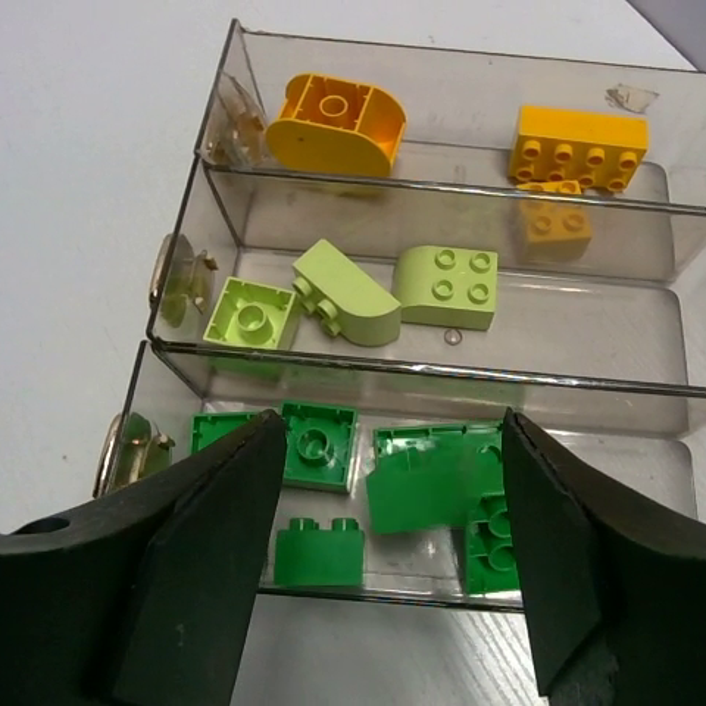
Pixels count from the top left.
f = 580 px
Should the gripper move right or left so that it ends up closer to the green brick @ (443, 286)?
right
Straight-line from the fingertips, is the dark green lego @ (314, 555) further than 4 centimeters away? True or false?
true
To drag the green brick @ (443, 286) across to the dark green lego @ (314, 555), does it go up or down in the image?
down
